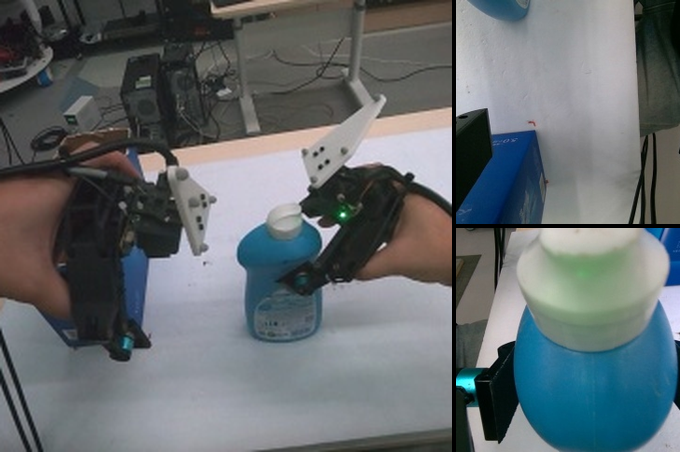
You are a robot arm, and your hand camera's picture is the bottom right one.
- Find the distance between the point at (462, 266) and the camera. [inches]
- approx. 60.1 inches
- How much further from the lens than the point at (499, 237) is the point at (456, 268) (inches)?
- approx. 44.0 inches
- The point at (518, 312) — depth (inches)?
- approx. 11.7 inches
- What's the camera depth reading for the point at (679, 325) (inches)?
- approx. 10.0 inches
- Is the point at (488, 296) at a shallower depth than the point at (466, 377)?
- no
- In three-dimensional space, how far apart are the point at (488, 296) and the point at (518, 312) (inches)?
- approx. 44.3 inches
